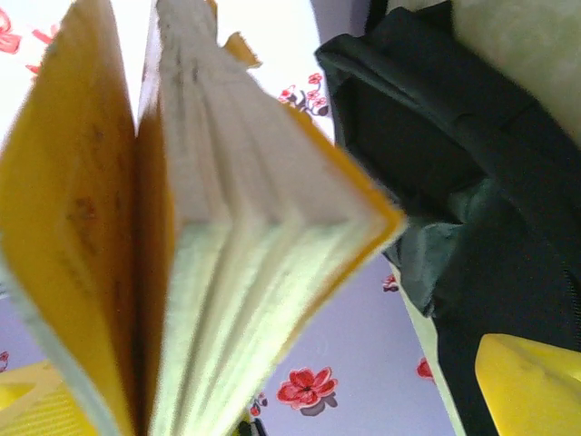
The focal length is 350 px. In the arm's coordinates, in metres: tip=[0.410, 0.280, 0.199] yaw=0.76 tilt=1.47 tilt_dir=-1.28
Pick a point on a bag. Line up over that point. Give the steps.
Bag: pixel (493, 158)
Where the gripper would land: right of the picture
Error right in the picture: about -0.047 m
Error up in the picture: about -0.102 m
Picture right, in the arm's axes = (cos(yaw), sin(yaw)) = (cos(0.76), sin(0.76)) = (0.725, 0.689)
Picture up, in the arm's axes = (-sin(yaw), cos(yaw)) = (-0.689, 0.725)
Move = error right * picture right + error up * picture up = -0.047 * (0.725, 0.689) + (-0.102) * (-0.689, 0.725) = (0.036, -0.106) m
Target = tip + move = (0.410, 0.280) + (0.036, -0.106) = (0.446, 0.174) m
Length of the move = sqrt(0.036^2 + (-0.106)^2) = 0.112 m
Lined up before moving (within 0.02 m)? 0.112 >= 0.02, so no
